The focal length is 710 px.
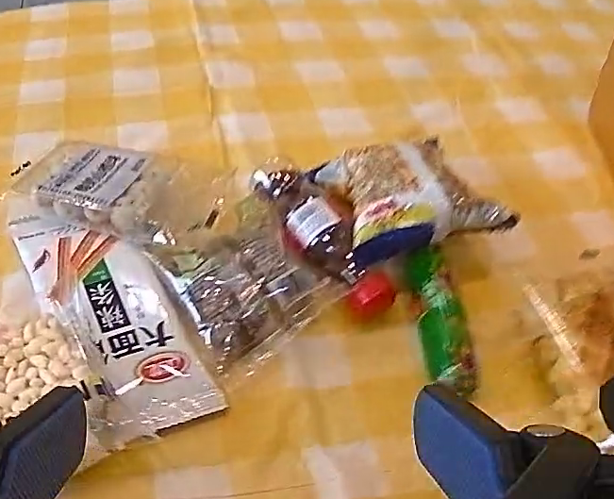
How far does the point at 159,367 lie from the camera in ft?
0.936

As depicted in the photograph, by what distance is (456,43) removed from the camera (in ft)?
1.678

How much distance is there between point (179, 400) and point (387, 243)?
0.114m

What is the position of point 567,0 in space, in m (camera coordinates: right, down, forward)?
(0.249, -0.231, 0.602)

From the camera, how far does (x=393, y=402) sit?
29.7 cm

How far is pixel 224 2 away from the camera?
516 mm

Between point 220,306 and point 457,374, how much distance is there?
0.344ft

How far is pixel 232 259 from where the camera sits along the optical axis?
0.312 m

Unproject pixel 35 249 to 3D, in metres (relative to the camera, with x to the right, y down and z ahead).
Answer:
(-0.130, 0.000, 0.320)

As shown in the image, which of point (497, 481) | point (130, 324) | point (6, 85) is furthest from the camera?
point (6, 85)

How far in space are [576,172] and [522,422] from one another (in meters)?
0.194

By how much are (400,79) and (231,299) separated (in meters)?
0.237

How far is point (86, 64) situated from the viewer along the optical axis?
1.458ft

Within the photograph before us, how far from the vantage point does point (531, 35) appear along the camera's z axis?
0.538 m

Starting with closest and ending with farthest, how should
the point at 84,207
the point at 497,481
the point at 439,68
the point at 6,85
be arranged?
the point at 497,481, the point at 84,207, the point at 6,85, the point at 439,68

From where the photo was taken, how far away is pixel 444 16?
54.0cm

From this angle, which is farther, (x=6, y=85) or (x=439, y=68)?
(x=439, y=68)

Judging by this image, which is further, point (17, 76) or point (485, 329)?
point (17, 76)

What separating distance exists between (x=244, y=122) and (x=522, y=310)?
0.646ft

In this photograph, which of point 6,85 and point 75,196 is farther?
point 6,85

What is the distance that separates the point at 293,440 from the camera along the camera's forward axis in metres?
0.279

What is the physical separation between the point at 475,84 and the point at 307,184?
0.639 feet

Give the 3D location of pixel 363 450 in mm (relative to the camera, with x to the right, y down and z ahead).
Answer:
(24, 82, 280)
